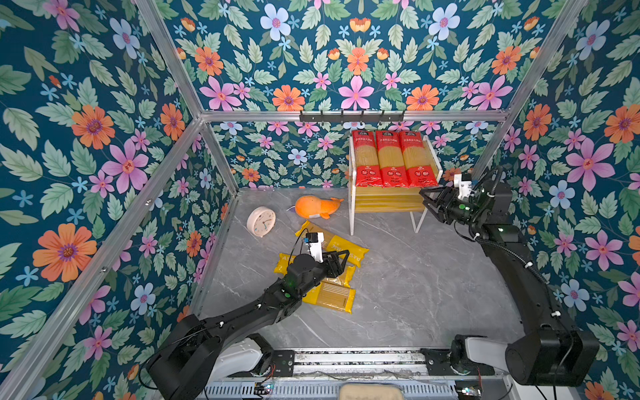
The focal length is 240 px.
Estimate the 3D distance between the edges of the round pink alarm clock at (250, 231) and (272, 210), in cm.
12.6
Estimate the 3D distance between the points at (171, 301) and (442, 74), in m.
1.212
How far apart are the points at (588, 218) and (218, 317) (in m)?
0.963
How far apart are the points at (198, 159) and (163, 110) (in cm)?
23.1
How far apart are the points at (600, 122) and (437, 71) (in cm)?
46.8
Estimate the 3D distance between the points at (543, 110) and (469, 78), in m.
0.262
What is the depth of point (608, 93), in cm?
61.4
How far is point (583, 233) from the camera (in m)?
0.690
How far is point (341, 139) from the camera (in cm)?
104.7
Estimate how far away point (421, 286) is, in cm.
92.0
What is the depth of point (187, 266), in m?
0.922
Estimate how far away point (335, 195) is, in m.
1.218
